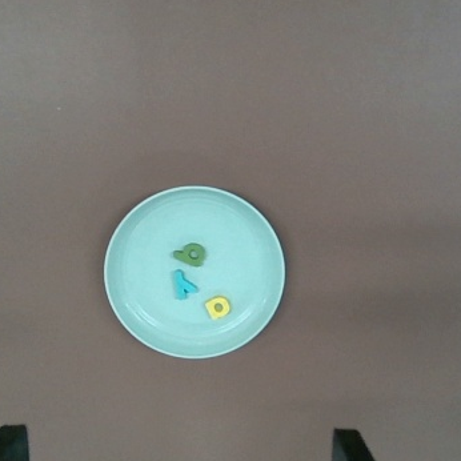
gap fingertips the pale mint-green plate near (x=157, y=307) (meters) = 0.439
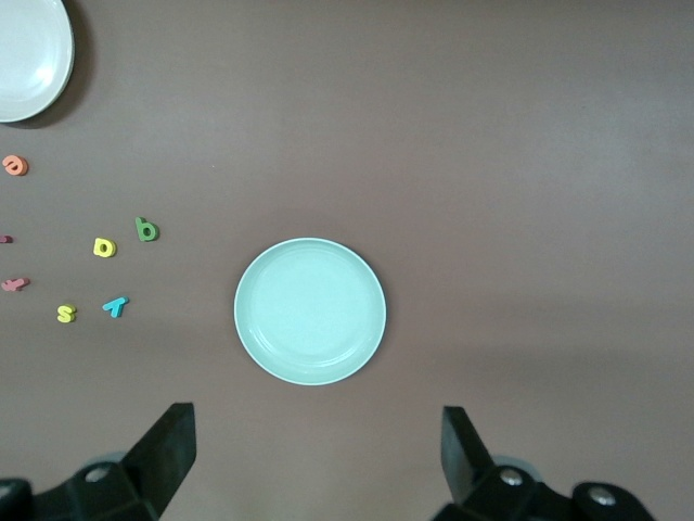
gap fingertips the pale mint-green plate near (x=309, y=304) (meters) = 0.405
